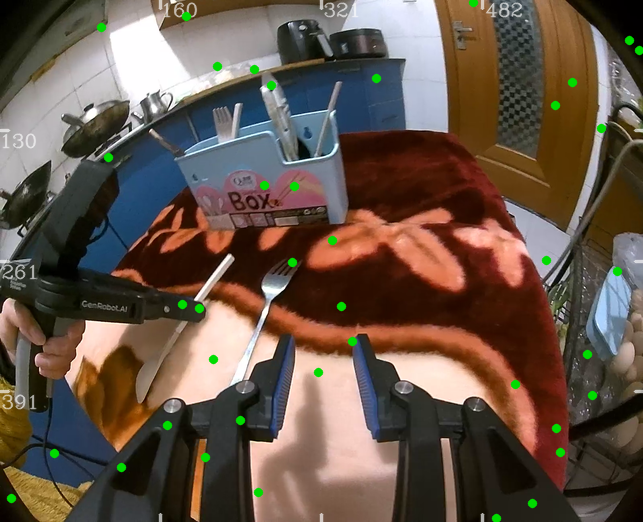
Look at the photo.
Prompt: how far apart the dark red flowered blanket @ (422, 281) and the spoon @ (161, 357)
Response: Roughly 233 mm

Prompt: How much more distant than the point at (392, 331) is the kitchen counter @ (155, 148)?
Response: Roughly 373 mm

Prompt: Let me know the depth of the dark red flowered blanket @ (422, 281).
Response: Roughly 180 mm

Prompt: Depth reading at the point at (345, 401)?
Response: Roughly 135 mm

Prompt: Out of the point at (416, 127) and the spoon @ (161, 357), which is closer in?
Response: The spoon @ (161, 357)

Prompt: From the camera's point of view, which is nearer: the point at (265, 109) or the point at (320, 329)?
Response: The point at (320, 329)

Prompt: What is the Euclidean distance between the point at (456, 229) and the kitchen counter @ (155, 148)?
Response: Roughly 780 mm

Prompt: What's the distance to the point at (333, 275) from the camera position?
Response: Roughly 204 mm

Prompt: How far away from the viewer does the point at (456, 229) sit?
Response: Roughly 208 mm

